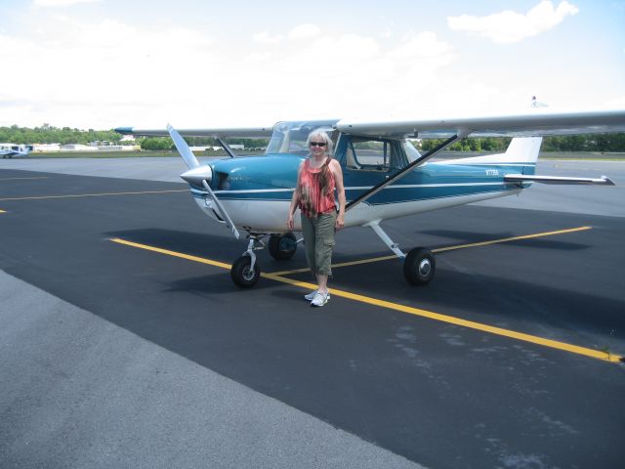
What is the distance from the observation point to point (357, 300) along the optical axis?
6.07 meters

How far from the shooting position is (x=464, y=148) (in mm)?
64188

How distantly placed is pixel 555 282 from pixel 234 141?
5.99 meters

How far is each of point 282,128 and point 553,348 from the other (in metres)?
4.12

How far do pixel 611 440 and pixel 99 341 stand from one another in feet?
12.7

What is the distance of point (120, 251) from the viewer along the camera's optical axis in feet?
28.9

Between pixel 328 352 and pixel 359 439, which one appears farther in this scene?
pixel 328 352

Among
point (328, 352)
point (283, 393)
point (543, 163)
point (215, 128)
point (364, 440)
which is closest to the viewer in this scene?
point (364, 440)

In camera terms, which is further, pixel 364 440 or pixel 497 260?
pixel 497 260

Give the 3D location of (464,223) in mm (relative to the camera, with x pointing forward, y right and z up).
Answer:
(12523, 3476, 257)

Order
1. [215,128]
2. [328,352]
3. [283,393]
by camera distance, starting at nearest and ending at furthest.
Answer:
[283,393] < [328,352] < [215,128]

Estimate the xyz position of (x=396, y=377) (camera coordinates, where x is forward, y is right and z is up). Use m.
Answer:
(3.99, 0.62, -1.04)

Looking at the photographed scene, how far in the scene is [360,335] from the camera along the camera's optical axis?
16.1ft

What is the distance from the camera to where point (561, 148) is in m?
69.0

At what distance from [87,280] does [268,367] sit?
367 centimetres

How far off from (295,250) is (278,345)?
12.7ft

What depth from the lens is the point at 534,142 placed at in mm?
10023

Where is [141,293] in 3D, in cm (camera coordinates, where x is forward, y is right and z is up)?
(629, -197, -68)

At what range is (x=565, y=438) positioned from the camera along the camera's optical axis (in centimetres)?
314

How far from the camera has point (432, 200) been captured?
794 centimetres

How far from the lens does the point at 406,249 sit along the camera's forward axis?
30.6 ft

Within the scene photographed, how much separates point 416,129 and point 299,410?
4017mm

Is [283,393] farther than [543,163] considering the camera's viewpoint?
No
